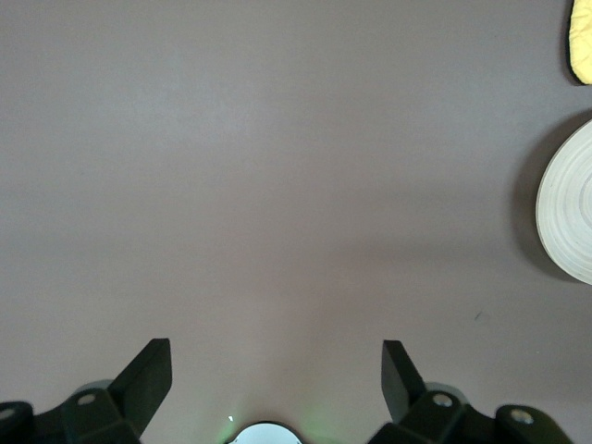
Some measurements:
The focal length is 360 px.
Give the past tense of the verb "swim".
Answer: Swam
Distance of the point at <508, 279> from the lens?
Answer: 636 mm from the camera.
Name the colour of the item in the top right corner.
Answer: The item in the top right corner is yellow.
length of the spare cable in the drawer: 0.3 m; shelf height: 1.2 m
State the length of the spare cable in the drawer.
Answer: 0.3 m
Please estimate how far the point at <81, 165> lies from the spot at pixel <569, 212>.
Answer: About 826 mm.
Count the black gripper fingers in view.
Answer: Two
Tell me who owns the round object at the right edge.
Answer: Can't tell from the photo
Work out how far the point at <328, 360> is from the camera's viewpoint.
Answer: About 681 mm from the camera.
